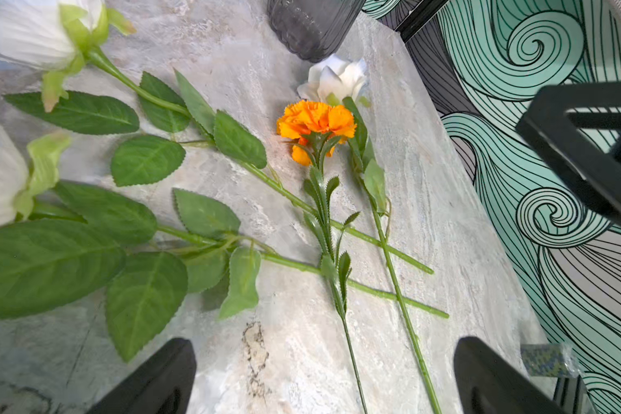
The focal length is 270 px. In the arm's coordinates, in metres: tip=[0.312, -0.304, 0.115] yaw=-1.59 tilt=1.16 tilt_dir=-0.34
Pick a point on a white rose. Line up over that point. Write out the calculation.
White rose: at (335, 76)
Going straight down, the gripper lands at: (219, 367)
Error right in the picture: about 0.050 m
Error up in the picture: about 0.245 m
Picture right, in the arm's axes = (cos(yaw), sin(yaw)) = (cos(-1.59), sin(-1.59)) = (-0.019, -1.000)
Picture up, in the arm's axes = (-sin(yaw), cos(yaw)) = (1.000, -0.019)
Move = error right * picture right + error up * picture up = 0.050 * (-0.019, -1.000) + 0.245 * (1.000, -0.019) = (0.244, -0.055) m
Goal = tip + move = (0.312, -0.304) + (0.244, -0.055) = (0.556, -0.359) m
Distance to move = sqrt(0.244^2 + (-0.055)^2) = 0.250 m
Lined up before moving (within 0.02 m)? 0.250 >= 0.02, so no
